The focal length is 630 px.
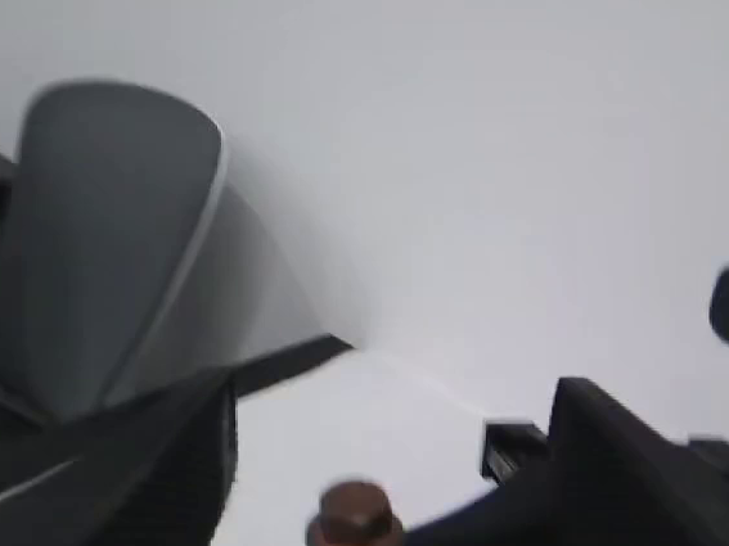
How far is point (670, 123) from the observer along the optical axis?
23.16 inches

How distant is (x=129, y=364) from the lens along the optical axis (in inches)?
31.71

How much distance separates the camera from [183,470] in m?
0.108

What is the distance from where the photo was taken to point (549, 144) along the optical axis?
2.166ft

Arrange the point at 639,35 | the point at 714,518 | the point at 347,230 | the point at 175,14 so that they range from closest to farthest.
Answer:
the point at 714,518, the point at 639,35, the point at 347,230, the point at 175,14

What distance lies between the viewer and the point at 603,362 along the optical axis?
0.680 meters

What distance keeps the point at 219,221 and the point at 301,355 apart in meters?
0.289

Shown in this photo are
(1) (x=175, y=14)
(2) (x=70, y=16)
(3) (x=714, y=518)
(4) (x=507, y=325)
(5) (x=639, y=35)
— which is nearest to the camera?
(3) (x=714, y=518)

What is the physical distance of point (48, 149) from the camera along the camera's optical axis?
0.973m

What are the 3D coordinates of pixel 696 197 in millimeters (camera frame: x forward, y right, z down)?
(589, 311, -71)

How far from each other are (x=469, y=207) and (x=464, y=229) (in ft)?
0.089

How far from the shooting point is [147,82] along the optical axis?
1.008 metres

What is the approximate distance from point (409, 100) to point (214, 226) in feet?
1.319

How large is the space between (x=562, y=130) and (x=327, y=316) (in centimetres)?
41.7

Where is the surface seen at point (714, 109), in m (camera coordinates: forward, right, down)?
(0.564, 0.316, -0.148)

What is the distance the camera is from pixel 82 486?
0.262ft

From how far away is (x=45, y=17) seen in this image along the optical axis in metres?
1.120

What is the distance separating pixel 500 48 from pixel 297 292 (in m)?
0.443

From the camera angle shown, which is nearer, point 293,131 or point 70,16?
point 293,131

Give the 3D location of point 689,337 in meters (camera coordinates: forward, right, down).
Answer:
(0.622, 0.320, 0.063)

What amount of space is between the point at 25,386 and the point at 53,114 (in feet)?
1.336

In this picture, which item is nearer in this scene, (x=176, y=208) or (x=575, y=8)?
(x=575, y=8)

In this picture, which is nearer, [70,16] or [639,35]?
[639,35]
